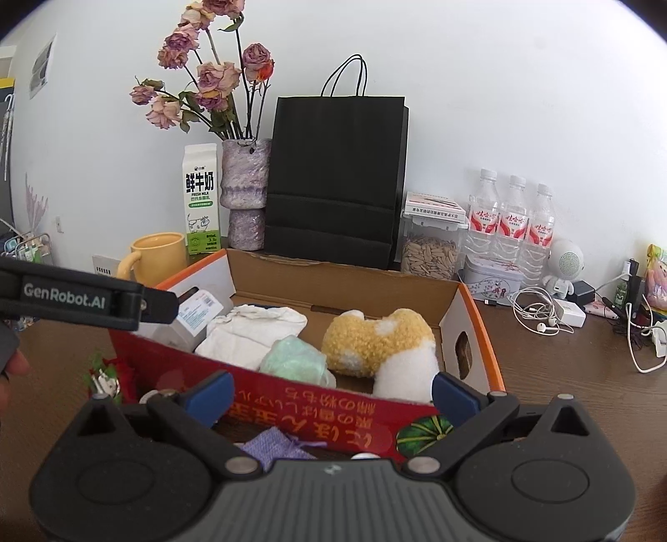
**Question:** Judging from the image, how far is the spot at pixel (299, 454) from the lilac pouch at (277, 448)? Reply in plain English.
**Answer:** Just about 0.6 in.

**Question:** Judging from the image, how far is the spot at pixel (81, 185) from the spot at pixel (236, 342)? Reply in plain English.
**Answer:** Just about 51.2 in.

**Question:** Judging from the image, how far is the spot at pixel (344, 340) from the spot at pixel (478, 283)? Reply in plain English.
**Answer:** Just about 12.8 in.

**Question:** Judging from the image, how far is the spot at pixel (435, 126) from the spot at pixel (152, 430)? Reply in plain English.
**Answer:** Just about 25.3 in.

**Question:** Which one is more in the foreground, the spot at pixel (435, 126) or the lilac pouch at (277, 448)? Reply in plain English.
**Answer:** That's the lilac pouch at (277, 448).

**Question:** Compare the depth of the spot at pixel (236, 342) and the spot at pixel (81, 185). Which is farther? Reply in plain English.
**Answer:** Probably the spot at pixel (81, 185).

